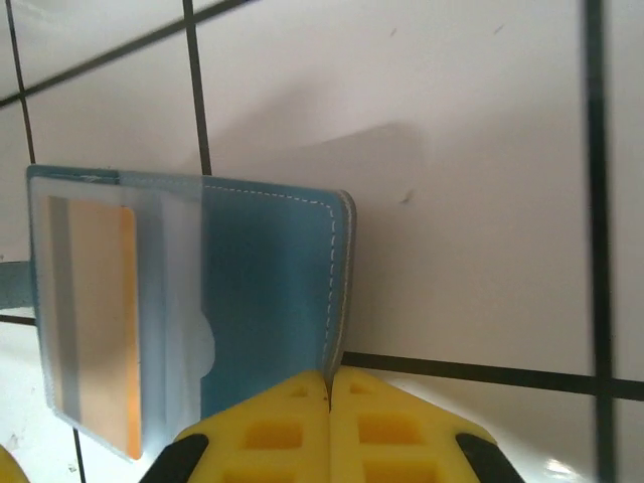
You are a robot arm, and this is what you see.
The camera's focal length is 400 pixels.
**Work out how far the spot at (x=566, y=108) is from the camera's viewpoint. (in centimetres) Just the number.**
7.6

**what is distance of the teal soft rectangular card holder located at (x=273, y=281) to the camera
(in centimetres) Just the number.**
10.2

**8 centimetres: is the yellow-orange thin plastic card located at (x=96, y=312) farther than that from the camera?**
yes

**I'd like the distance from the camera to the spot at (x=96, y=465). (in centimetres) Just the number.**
17.5

